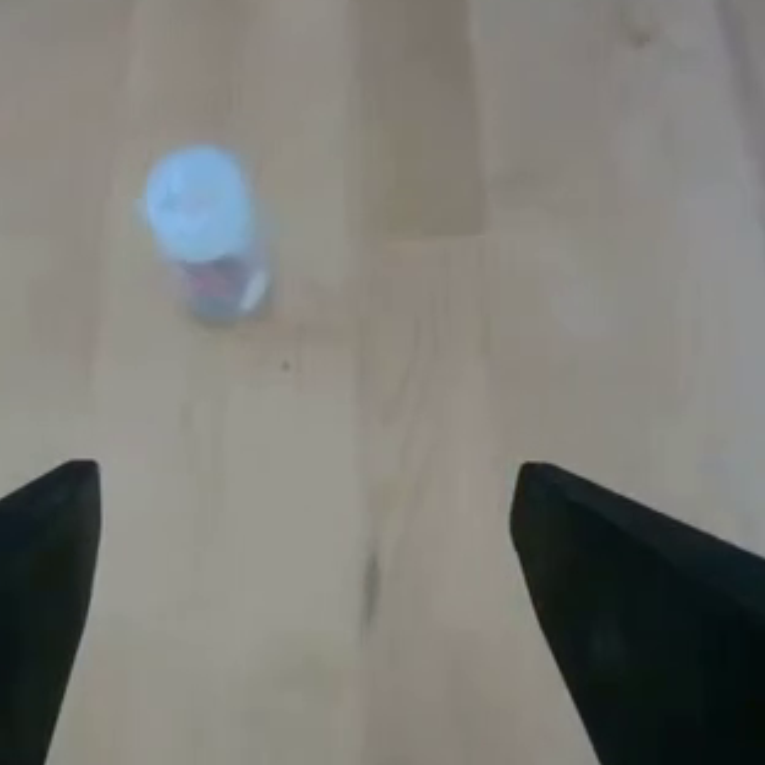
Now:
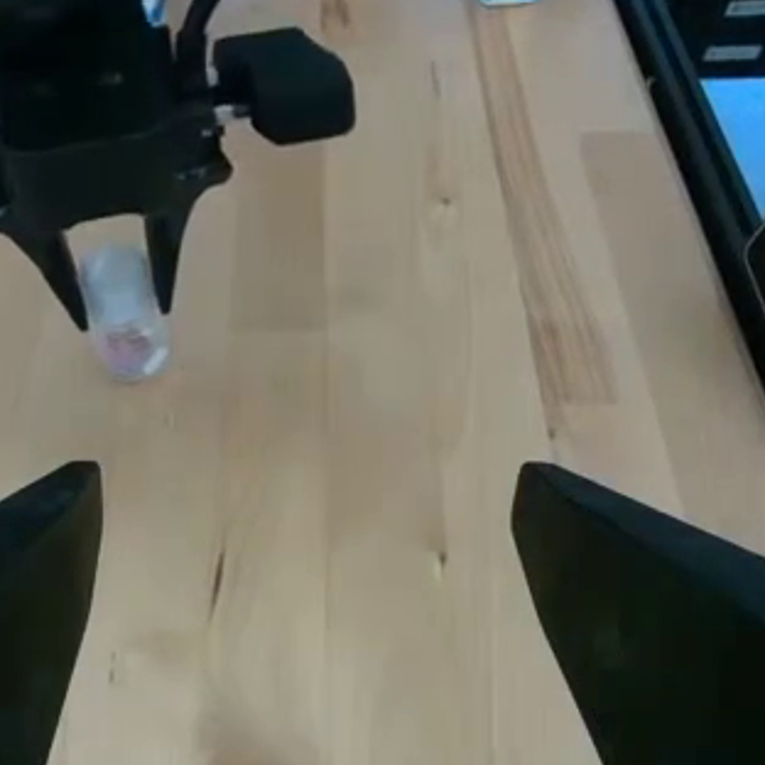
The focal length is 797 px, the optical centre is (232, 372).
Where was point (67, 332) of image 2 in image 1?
[141, 246]
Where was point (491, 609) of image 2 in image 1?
hidden
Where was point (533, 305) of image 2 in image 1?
out of view
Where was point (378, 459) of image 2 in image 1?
[571, 421]
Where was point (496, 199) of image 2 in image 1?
[713, 33]
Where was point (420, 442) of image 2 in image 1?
[626, 396]
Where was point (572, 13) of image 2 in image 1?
out of view
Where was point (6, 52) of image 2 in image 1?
moved
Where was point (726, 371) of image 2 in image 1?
out of view
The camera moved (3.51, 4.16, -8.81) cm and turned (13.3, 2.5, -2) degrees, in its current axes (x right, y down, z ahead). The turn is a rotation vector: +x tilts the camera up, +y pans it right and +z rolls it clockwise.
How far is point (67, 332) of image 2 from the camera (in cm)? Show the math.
Same point in image 1: (141, 246)
Lens distortion: small
With the camera's turn undone = (141, 246) rotated by (-13.3, -2.5, 2) degrees = (108, 428)
Shift in y = 428 - 332 = 96 px
Pixels from centre = 428 - 372 = 56 px
Depth = (focal length · move down - pixels from centre · move ahead) / shift = (797 · 4.16 - 56 · (-8.81)) / 96 = (3315.52 - (-493.36)) / 96 = 3808.88 / 96 = 39.7 cm
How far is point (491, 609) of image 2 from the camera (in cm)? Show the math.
Same point in image 1: hidden, so can't triangulate
Estimated depth ≈ 29.9 cm
